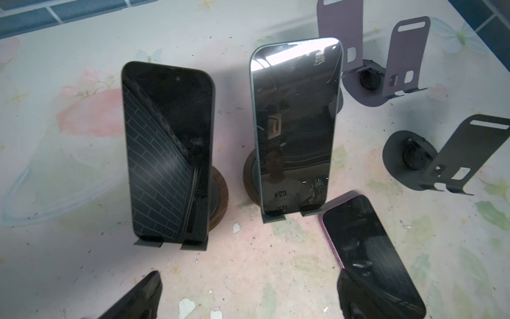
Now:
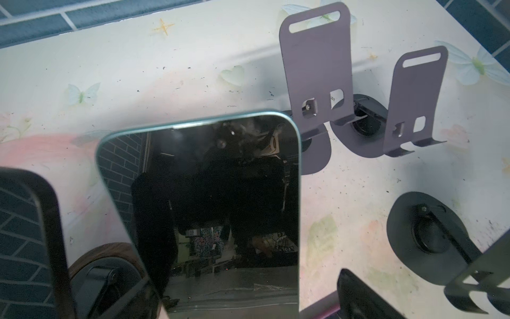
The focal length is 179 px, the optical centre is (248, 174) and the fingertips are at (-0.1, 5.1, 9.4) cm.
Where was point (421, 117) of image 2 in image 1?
[410, 71]
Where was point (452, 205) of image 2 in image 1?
[430, 140]
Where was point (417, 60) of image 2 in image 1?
[408, 26]
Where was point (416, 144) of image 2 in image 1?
[406, 92]
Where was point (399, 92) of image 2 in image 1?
[395, 51]
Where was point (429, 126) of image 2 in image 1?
[415, 78]
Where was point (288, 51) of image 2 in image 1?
[322, 18]
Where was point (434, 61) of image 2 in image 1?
[420, 28]
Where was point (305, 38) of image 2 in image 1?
[333, 9]
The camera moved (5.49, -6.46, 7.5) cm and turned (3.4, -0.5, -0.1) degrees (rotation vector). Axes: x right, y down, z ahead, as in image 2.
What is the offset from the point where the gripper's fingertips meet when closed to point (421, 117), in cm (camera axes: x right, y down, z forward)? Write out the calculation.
In image 1: (410, 71)
Lens distortion: small, but non-square pixels can throw off triangulation
Depth ~ 20.7 cm
Right of the camera ~ 20.1 cm
Down from the camera ~ -6.1 cm
Offset = (right, down, depth) - fingertips = (20.1, -6.1, 20.7) - (-0.1, 5.1, 9.4) = (20.2, -11.2, 11.3) cm
Between the fingers? no
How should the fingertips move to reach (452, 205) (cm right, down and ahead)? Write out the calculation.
In image 1: (430, 140)
Lens distortion: small, but non-square pixels can throw off triangulation
Depth ~ 20.0 cm
Right of the camera ~ 22.9 cm
Down from the camera ~ 3.2 cm
Offset = (right, down, depth) - fingertips = (22.9, 3.2, 20.0) - (-0.1, 5.1, 9.4) = (23.0, -1.9, 10.6) cm
Between the fingers? no
